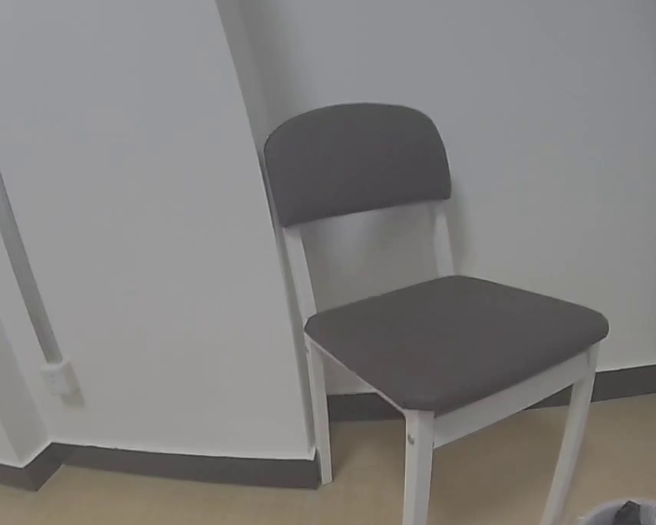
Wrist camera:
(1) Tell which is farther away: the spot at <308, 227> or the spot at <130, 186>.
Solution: The spot at <308, 227>
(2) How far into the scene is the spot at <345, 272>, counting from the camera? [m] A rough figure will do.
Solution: 1.03 meters
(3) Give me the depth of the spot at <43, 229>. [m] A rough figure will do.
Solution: 0.76 meters
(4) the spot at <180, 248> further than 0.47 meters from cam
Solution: Yes
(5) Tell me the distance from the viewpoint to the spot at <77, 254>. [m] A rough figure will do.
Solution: 0.76 meters
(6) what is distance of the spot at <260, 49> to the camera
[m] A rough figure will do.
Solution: 0.93 meters
